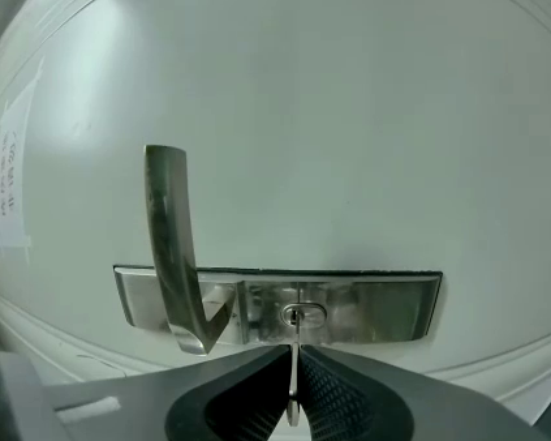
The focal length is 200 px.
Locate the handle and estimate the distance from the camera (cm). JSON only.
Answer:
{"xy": [166, 240], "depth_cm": 10.4}

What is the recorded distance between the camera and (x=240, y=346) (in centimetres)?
15.2

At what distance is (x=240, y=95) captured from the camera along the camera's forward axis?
0.146m

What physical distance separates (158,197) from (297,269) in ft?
0.346

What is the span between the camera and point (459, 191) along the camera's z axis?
5.12 inches

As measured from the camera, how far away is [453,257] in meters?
0.133

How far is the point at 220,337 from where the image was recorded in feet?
0.500

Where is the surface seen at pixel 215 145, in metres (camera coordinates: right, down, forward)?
(-0.046, -0.058, 0.150)

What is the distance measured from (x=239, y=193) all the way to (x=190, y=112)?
7.9cm

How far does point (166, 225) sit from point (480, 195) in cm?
24.6

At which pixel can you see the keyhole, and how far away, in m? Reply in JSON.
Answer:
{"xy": [295, 315], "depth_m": 0.146}

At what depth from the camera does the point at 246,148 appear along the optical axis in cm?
14.7

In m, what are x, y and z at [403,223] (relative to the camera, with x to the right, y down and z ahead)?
(0.100, 0.000, 0.137)

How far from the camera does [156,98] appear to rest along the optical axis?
15.4 centimetres

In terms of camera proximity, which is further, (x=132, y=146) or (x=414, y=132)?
(x=132, y=146)

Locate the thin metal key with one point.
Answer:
(295, 359)

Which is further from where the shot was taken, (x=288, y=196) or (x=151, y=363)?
(x=151, y=363)

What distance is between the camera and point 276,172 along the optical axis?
14.6 cm

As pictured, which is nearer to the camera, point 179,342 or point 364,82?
point 179,342

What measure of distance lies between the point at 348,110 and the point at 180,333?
7.71 inches
